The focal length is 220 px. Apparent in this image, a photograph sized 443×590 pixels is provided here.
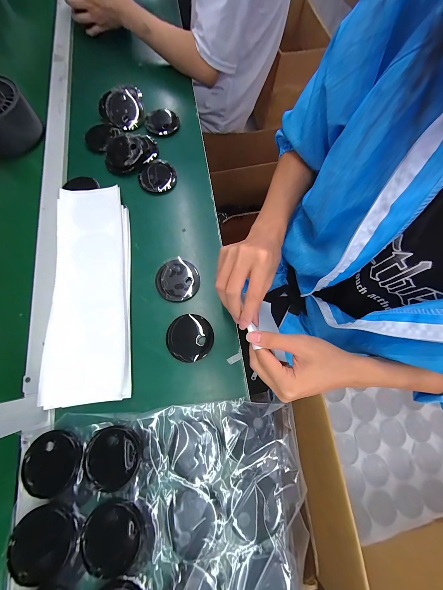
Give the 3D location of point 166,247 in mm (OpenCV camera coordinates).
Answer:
(-105, -90, 413)

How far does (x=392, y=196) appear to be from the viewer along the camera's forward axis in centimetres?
21.6

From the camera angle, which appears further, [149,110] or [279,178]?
[149,110]

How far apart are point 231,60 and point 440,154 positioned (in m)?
0.592

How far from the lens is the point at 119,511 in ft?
0.944

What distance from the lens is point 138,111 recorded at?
19.64 inches

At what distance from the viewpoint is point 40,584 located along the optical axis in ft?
0.861

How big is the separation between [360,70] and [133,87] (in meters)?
0.528

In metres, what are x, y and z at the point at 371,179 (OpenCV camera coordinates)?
(0.167, -0.129, 0.240)

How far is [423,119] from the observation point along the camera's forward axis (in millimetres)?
187

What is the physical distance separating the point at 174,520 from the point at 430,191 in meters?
0.474

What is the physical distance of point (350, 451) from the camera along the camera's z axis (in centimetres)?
63.7

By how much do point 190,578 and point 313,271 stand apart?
1.456 ft

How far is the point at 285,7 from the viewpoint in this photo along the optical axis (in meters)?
0.536

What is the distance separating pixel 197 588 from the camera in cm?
26.8

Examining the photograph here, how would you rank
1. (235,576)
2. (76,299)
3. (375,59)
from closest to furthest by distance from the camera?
(375,59), (235,576), (76,299)

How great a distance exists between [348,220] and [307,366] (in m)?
0.200

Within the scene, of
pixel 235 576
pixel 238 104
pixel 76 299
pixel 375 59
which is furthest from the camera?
pixel 238 104

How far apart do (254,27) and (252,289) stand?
68.6cm

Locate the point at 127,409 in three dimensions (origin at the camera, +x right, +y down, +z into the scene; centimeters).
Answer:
(-14.1, 17.1, 32.2)

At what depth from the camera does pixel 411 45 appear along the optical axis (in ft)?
0.539

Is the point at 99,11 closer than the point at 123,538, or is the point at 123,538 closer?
the point at 123,538
